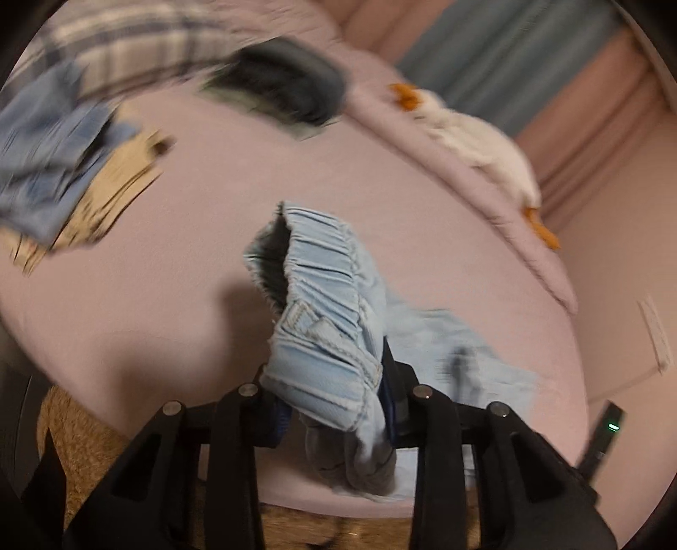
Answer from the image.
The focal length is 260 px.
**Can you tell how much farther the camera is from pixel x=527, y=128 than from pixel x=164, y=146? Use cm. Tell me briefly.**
Around 82.4 cm, I think.

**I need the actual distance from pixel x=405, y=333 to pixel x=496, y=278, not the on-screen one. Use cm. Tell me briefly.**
Close to 37.1 cm.

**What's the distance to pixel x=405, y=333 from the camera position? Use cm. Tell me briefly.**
27.0 cm or so.

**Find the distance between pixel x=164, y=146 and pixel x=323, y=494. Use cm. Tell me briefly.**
Close to 37.8 cm.

